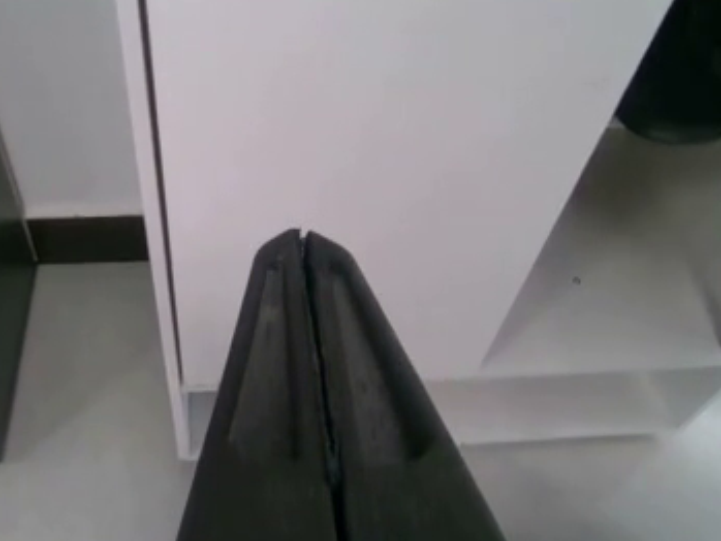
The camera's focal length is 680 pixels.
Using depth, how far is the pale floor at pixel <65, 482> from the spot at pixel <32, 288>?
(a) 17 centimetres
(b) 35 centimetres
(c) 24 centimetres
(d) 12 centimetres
a
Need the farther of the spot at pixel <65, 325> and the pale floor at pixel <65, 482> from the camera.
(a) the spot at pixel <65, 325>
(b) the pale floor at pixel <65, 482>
a
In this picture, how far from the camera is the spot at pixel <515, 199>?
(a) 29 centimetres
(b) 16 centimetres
a
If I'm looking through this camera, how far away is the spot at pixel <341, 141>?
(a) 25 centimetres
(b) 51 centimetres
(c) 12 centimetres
a
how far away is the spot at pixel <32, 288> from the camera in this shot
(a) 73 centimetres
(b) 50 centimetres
b
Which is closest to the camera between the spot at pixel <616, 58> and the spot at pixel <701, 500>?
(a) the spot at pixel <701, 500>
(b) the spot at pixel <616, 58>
b
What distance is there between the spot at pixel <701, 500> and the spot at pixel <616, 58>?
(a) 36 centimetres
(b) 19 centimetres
a
